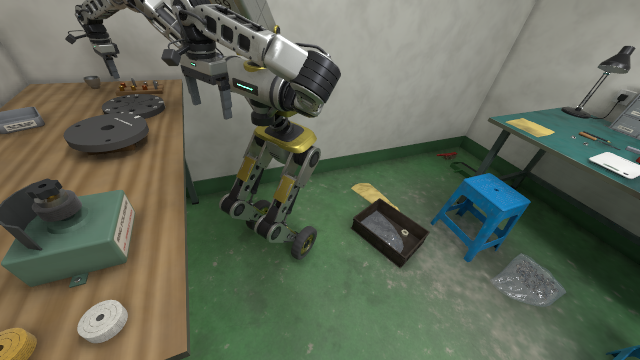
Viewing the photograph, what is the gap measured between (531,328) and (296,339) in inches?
49.43

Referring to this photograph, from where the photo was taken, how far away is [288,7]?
1325 millimetres

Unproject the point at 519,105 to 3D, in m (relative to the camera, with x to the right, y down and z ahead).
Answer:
(1.803, -0.673, 2.211)

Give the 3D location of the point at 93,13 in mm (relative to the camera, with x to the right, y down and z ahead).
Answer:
(-788, -579, 851)

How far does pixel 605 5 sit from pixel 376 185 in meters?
1.944

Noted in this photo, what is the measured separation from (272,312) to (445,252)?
1172 mm

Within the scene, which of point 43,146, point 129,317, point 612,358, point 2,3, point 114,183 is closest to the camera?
point 129,317

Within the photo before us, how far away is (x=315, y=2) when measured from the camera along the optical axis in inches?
53.58

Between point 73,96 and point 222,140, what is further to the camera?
point 222,140

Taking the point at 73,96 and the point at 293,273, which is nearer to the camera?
the point at 73,96

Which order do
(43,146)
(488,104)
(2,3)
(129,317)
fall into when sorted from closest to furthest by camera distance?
(129,317), (43,146), (2,3), (488,104)

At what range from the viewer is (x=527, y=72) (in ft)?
6.926

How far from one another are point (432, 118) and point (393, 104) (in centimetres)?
55.7

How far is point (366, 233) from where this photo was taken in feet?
5.332

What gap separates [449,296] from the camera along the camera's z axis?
1408 millimetres

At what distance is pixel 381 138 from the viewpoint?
224.0cm

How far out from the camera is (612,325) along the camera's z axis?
1.367 meters

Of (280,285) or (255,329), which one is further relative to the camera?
(280,285)

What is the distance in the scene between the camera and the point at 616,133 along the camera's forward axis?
1.549m

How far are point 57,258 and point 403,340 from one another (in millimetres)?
1341

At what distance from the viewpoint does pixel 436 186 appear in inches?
86.54

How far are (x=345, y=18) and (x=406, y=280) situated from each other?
161.5 centimetres

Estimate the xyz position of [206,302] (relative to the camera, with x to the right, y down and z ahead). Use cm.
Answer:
(-58.4, 63.0, 125.8)
